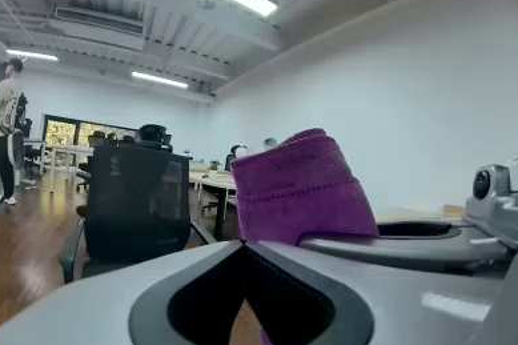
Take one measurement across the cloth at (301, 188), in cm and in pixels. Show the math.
Real size ≈ 8.0 cm
Endpoints: (238, 196), (358, 181)
Size in pixels = √((358 - 238)² + (196 - 181)²) = 121 px
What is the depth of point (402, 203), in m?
1.38
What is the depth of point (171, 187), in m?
0.97
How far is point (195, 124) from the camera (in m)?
5.65
